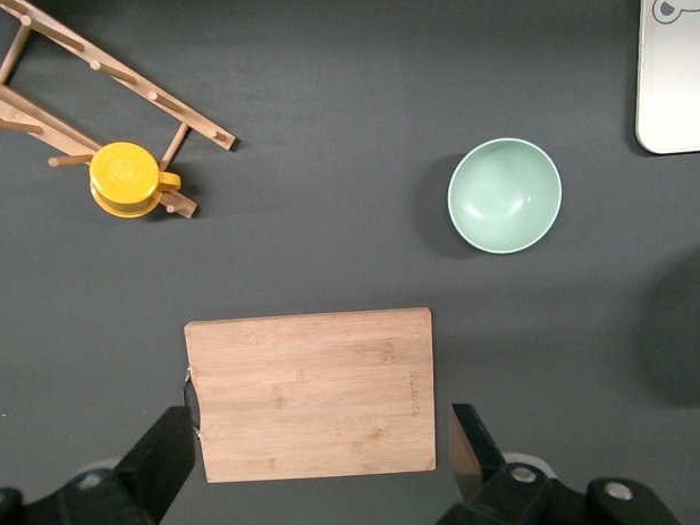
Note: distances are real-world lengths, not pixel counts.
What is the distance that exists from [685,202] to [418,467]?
0.51m

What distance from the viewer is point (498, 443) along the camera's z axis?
630 mm

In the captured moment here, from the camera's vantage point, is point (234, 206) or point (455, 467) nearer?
point (455, 467)

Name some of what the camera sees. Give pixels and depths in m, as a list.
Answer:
- wooden cutting board (313,392): 0.603 m

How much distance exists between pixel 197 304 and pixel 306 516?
357 mm

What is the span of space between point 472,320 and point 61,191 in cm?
57.0

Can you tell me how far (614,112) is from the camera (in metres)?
0.55

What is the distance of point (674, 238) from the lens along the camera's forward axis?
580 mm

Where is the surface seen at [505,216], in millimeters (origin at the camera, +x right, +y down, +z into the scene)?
(199, -59, 561)

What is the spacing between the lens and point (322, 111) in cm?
55.3

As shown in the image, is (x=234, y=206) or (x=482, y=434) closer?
(x=482, y=434)

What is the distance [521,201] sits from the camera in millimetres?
555

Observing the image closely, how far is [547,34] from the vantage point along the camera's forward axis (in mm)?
538

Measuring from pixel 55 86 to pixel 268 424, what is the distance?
0.52 m

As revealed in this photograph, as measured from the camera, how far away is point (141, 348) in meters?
0.61

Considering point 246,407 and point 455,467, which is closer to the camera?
point 455,467

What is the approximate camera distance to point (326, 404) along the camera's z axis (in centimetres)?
60.6

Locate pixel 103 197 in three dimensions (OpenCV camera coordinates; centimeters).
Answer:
(-26.8, -7.0, 47.6)
